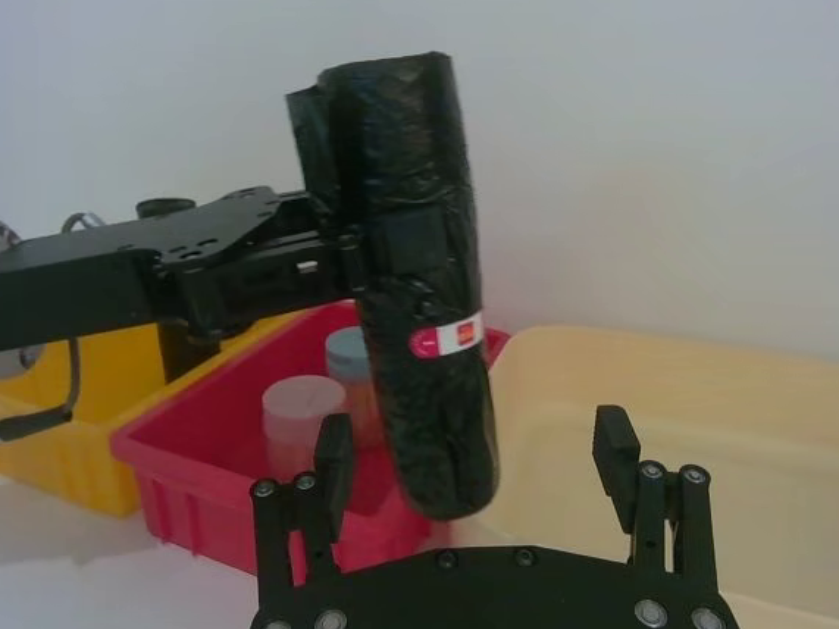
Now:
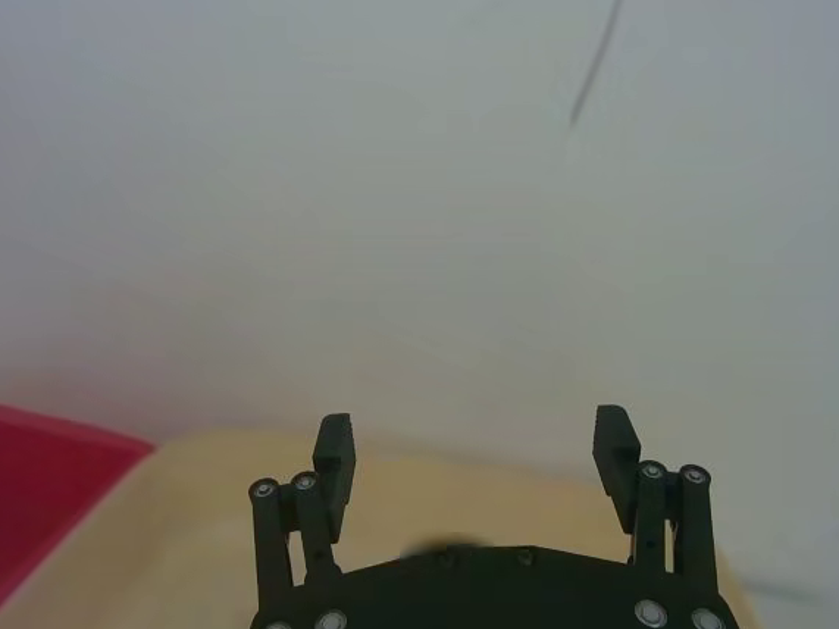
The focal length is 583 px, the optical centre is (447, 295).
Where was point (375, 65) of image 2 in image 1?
[686, 32]
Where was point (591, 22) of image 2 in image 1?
out of view
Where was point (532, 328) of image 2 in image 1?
[822, 243]
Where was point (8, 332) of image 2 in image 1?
hidden
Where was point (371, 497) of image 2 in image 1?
[680, 387]
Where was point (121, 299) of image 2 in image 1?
hidden
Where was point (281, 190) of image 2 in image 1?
[602, 141]
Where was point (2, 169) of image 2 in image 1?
hidden
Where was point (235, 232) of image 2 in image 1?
[563, 178]
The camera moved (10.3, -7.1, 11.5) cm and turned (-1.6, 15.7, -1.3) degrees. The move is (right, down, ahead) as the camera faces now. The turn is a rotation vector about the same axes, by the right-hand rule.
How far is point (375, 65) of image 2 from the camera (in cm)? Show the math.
Match in image 1: (686, 32)
Lens distortion: small
With the camera's turn undone = (686, 32) rotated by (1.6, -15.7, 1.3) degrees = (522, 35)
Disparity in x = 522 − 375 = 147 px
Pixels from centre = 522 − 447 = 75 px
Depth = (focal length × move right − pixels from centre × move ahead) ÷ disparity = (583 × 10.3 − 75 × 11.5) ÷ 147 = (6004.9 − 862.5) ÷ 147 = 5142.4 ÷ 147 = 35.0 cm
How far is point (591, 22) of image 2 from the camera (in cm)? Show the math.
Match in image 1: out of view, so can't triangulate
Depth ≈ 32.8 cm
